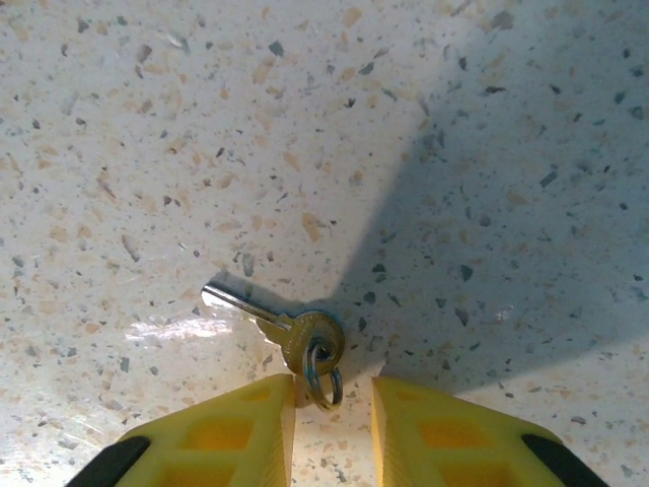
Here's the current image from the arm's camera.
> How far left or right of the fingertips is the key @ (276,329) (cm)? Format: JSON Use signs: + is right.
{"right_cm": -1.3}
